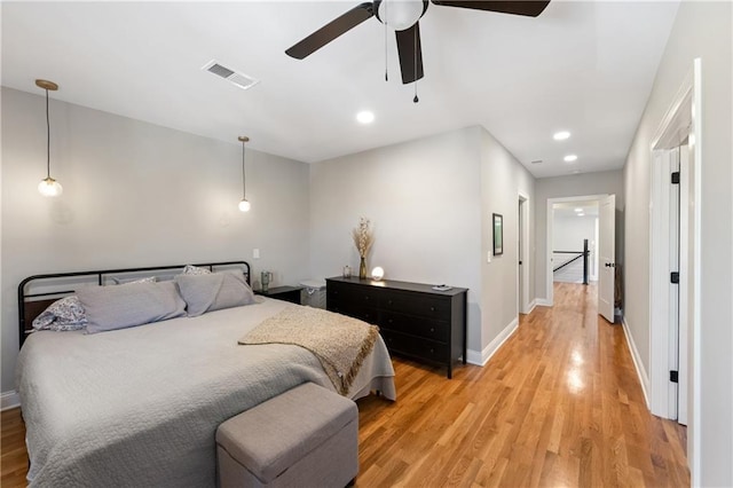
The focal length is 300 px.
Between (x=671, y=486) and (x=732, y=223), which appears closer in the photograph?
(x=732, y=223)

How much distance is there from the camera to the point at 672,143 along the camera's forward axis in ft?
7.08

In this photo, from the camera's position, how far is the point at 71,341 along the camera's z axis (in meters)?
2.05

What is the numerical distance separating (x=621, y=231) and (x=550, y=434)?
4684 mm

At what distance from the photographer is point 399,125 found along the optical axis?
3.24 metres

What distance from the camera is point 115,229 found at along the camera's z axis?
2936mm

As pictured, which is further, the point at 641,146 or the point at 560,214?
the point at 560,214

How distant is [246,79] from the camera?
7.58ft

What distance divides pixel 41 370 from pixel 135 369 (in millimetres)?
533

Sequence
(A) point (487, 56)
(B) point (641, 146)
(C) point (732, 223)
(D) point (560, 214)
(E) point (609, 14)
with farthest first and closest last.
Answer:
(D) point (560, 214)
(B) point (641, 146)
(A) point (487, 56)
(E) point (609, 14)
(C) point (732, 223)

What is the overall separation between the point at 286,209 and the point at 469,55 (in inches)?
130

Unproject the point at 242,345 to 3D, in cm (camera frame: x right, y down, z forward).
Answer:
(-83, 68, 201)

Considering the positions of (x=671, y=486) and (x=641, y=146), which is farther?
(x=641, y=146)

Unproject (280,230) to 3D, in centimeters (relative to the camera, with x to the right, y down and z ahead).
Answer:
(-130, -20, 450)

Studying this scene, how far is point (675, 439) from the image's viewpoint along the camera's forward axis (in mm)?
2025

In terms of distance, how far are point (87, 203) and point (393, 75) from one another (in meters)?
2.97

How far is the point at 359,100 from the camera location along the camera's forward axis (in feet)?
8.70

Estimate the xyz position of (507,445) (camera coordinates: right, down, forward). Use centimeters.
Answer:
(94, 134, 200)

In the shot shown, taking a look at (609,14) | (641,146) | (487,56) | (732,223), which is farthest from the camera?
(641,146)

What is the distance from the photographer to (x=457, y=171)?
3350 mm

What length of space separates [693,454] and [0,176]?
4715mm

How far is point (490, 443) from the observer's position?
6.60 ft

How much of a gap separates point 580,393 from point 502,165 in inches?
105
